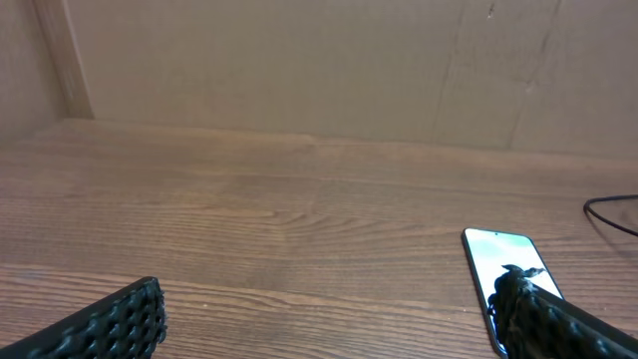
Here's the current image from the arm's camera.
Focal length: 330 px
the phone at column 494, row 248 offset left or right = 0.191 metres to the right
the phone at column 494, row 248 depth value = 0.353 metres
